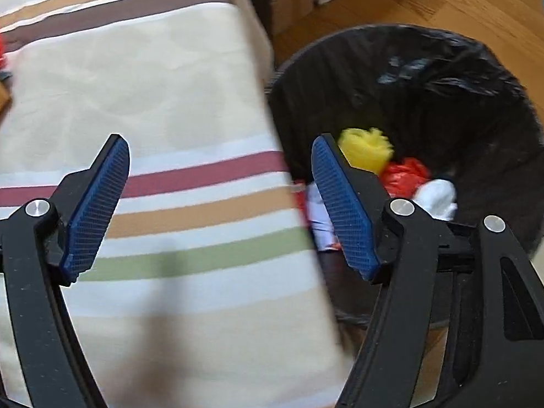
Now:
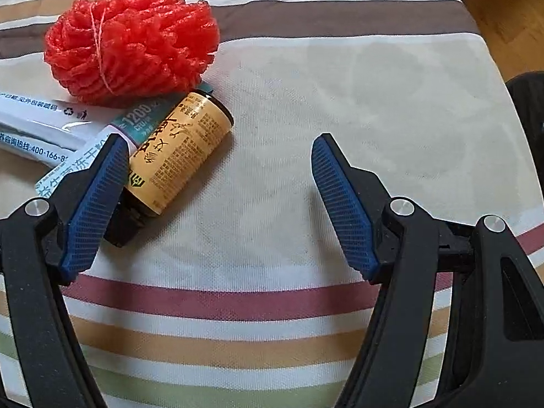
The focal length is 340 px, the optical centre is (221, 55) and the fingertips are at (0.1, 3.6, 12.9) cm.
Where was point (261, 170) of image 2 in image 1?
[22, 116]
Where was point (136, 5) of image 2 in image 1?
out of view
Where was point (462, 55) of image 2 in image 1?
[189, 22]
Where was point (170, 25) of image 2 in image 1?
out of view
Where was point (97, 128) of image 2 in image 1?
out of view
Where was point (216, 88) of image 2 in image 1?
[13, 74]
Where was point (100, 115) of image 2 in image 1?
out of view
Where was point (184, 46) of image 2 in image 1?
out of view
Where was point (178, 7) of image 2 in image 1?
out of view
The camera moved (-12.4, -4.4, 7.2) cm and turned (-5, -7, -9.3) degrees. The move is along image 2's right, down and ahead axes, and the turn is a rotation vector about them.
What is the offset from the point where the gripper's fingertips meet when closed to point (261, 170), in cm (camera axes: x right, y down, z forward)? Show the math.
Same point in image 1: (22, 116)
Lens distortion: too large to triangulate
Estimated depth ~ 13.4 cm
Right of the camera ~ 1.6 cm
Down from the camera ~ 4.7 cm
From the fingertips = (right, down, depth) - fingertips = (1.6, 4.7, 13.4) - (0.1, 3.6, 12.9) = (1.5, 1.1, 0.5) cm
Would closing now pinch that exact spot? maybe
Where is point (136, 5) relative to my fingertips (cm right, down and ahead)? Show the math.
Same point in image 1: out of view, so can't triangulate
Estimated depth ~ 14.4 cm
Right of the camera = (x - centre x) * depth / focal length = (136 - 221) * 14.4 / 340 = -3.6 cm
Down from the camera = (y - centre y) * depth / focal length = (5 - 55) * 14.4 / 340 = -2.1 cm
From the fingertips = (right, down, depth) - fingertips = (-3.6, -2.1, 14.4) - (0.1, 3.6, 12.9) = (-3.7, -5.7, 1.5) cm
Would closing now pinch that exact spot? no
